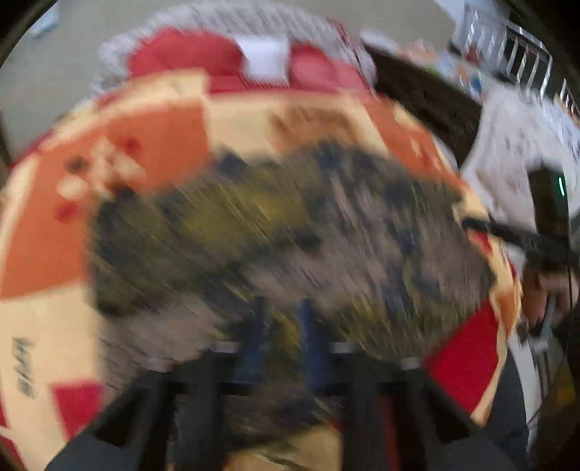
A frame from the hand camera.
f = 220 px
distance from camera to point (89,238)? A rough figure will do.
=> 15 cm.
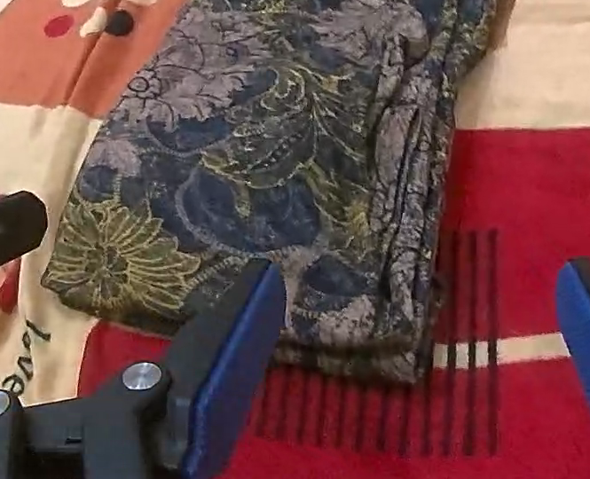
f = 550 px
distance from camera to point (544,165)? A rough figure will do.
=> 27 cm.
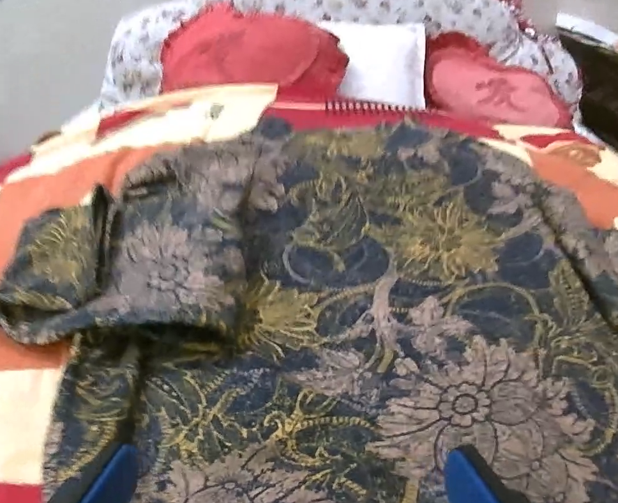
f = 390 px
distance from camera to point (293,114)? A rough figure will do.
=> 46 cm.
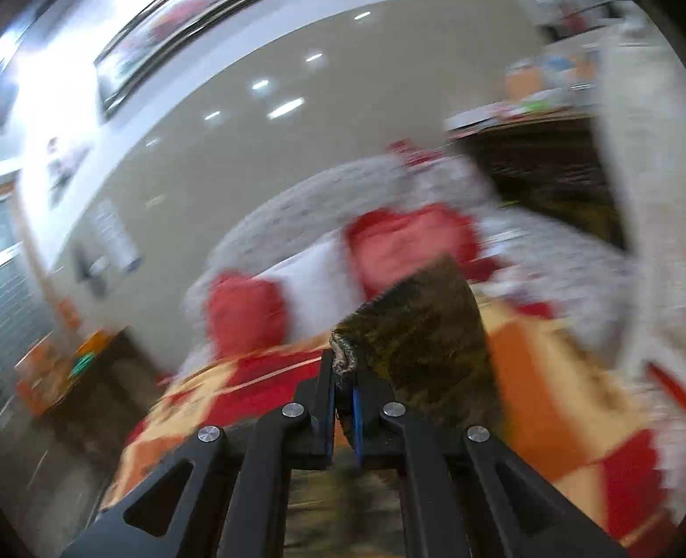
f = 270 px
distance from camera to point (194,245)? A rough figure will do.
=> 128 cm.
